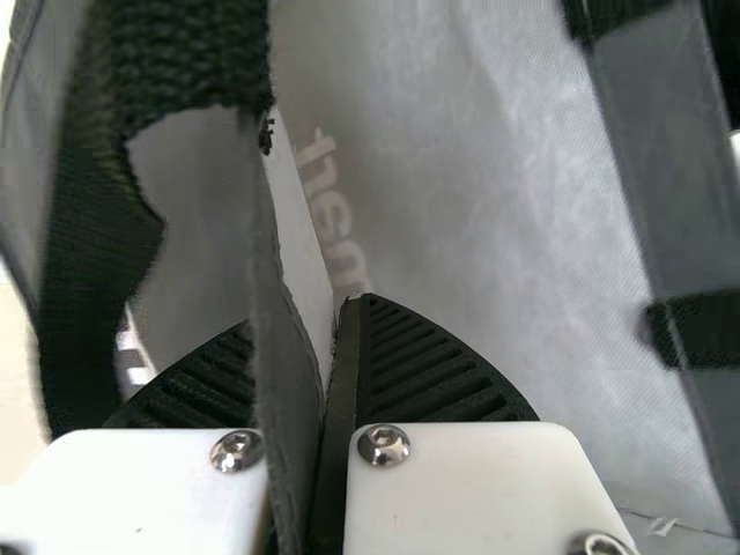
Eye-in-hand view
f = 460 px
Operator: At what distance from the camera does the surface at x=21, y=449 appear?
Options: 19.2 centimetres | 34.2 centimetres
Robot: 34.2 centimetres
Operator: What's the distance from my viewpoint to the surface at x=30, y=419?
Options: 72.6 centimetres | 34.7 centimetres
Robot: 34.7 centimetres
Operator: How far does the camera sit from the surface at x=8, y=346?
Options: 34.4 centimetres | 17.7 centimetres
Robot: 34.4 centimetres
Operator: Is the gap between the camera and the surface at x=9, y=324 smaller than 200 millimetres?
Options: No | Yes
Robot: No
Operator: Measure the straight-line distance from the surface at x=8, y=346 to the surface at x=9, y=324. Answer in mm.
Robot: 17 millimetres.
